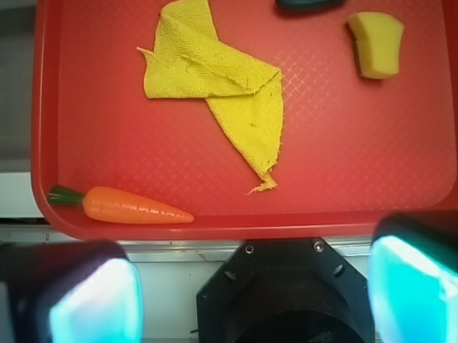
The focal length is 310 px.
How wide do my fingers need to spread to hold the sponge? Report lengths in centimetres. Roughly is fine. Say it as you would aloud.
=> four centimetres
What distance is the sponge from the camera at? Report lengths in centimetres. Roughly is fine. Say it as you would aloud.
=> twenty-six centimetres
Please estimate the real-world length of the sponge, taking its longest visible dimension. Report lengths in centimetres. Roughly is fine. Say it as you would aloud.
=> six centimetres
